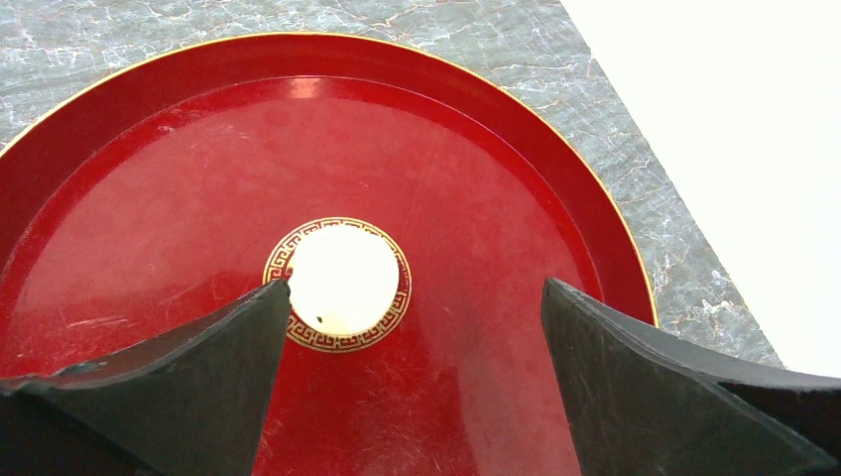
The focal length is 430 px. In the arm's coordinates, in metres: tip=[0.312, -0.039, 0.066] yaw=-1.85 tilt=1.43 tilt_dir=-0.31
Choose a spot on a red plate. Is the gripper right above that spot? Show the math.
Red plate: at (261, 134)
Where the gripper would land: (392, 339)
Error right in the image ≈ -0.078 m
Error up in the image ≈ 0.111 m
Image right, in the arm's axes = (cos(yaw), sin(yaw)) = (cos(-1.85), sin(-1.85)) = (-0.276, -0.961)
Image up, in the arm's axes = (-sin(yaw), cos(yaw)) = (0.961, -0.276)
Move = error right * image right + error up * image up = -0.078 * (-0.276, -0.961) + 0.111 * (0.961, -0.276) = (0.128, 0.044) m
New position = tip + move = (0.312, -0.039) + (0.128, 0.044) = (0.440, 0.005) m
Distance to move = sqrt(0.128^2 + 0.044^2) = 0.135 m
Lined up (within 0.02 m)? 0.135 >= 0.02, so no
